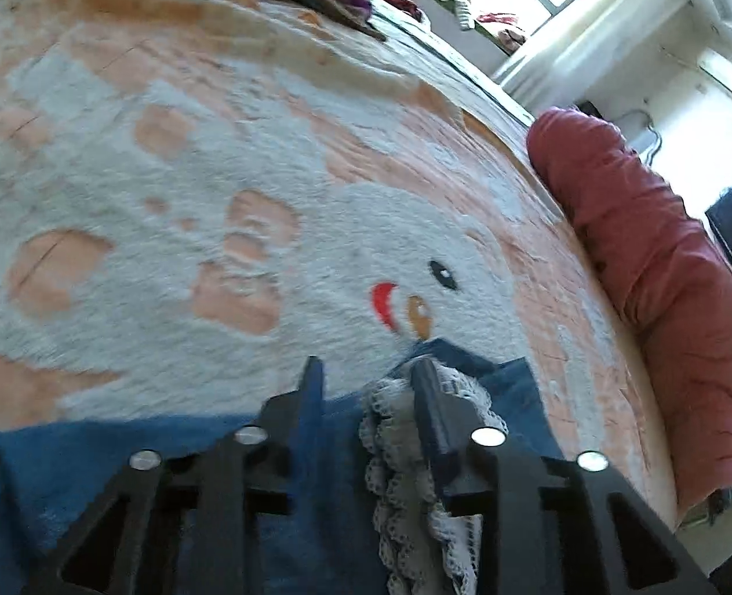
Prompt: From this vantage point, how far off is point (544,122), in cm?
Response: 75.1 cm or so.

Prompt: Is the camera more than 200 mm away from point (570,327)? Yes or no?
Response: yes

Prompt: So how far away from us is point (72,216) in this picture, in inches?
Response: The camera is 5.2 in from point (72,216).

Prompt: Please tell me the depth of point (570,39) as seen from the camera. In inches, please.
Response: The depth is 77.5 in.

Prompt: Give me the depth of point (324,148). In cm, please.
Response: About 29.2 cm from the camera.

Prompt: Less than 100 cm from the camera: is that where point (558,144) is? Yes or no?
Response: yes

